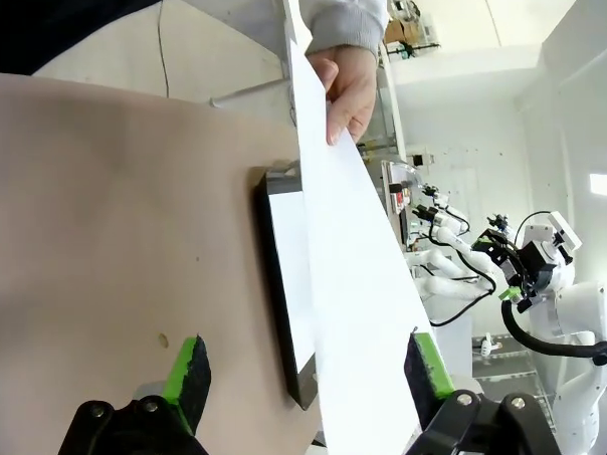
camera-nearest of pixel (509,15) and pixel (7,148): pixel (7,148)
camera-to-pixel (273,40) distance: 9 ft
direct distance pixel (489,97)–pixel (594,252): 8 ft
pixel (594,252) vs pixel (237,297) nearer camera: pixel (237,297)
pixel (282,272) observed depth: 2 ft
